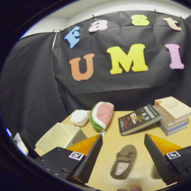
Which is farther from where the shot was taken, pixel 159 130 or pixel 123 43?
pixel 123 43

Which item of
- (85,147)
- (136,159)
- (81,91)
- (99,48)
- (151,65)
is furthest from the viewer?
(81,91)

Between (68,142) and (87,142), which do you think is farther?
(68,142)

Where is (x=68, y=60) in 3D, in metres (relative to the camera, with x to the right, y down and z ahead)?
(-0.390, -0.494, 0.972)

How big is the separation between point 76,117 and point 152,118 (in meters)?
0.52

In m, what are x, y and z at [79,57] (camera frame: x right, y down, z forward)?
(-0.217, -0.488, 0.890)

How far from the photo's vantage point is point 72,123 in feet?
2.44

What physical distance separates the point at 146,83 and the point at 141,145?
587mm

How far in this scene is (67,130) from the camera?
1.535 feet

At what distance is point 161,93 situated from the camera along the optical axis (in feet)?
2.03

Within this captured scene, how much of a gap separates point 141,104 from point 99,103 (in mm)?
407

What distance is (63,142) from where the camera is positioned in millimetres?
462

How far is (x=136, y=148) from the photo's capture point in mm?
308

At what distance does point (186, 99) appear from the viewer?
0.49 meters

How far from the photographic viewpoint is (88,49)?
2.692ft

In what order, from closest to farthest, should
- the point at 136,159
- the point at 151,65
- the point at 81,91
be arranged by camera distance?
the point at 136,159 < the point at 151,65 < the point at 81,91

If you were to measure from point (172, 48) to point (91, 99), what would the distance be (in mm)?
1038

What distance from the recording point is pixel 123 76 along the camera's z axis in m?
0.73

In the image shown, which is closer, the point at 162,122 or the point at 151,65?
the point at 162,122

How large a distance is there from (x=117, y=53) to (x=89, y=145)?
0.81 m

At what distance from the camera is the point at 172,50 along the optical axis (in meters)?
0.43

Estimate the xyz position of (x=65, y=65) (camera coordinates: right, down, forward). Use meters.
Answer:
(-0.421, -0.423, 0.989)

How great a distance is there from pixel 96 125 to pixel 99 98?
43.2 centimetres
